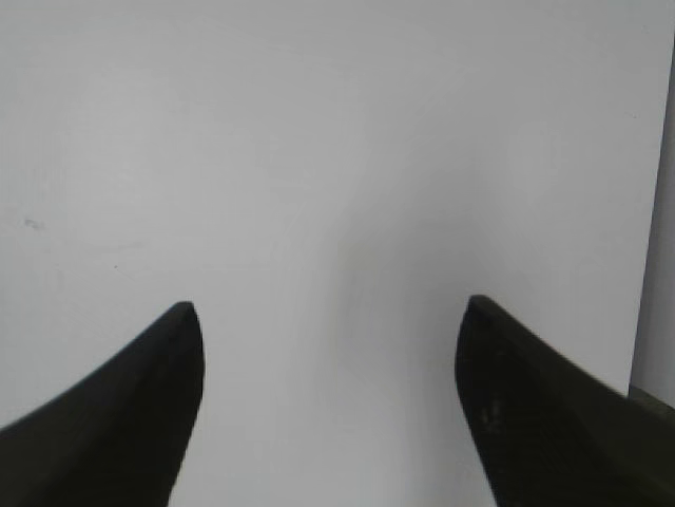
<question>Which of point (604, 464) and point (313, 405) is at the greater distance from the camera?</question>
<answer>point (313, 405)</answer>
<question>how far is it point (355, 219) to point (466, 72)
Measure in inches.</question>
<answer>4.7</answer>
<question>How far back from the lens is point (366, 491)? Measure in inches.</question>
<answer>14.4</answer>
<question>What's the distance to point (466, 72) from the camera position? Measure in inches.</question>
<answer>13.4</answer>
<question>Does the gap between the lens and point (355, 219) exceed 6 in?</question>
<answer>yep</answer>
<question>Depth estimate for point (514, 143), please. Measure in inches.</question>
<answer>13.8</answer>
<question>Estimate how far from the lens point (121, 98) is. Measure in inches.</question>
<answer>12.5</answer>
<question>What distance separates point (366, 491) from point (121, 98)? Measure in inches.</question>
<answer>12.1</answer>
